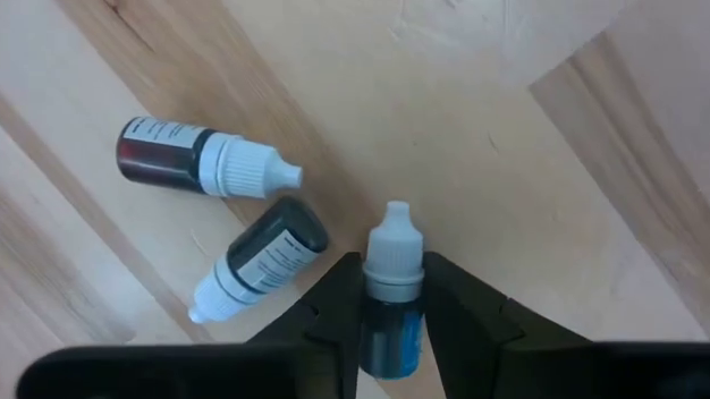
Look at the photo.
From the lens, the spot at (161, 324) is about 5.0 in away.
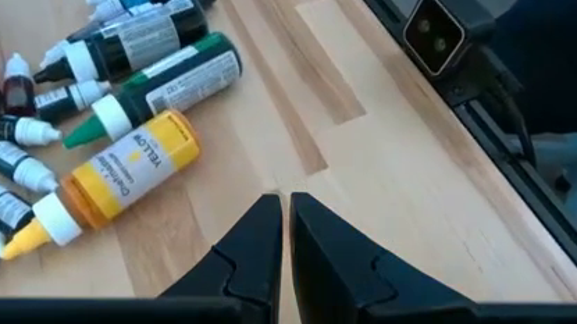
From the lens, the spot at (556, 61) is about 24.3 in away.
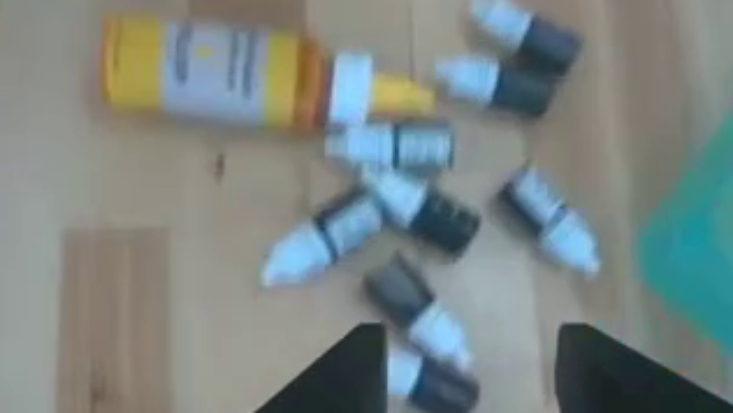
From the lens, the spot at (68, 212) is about 11.0 in away.
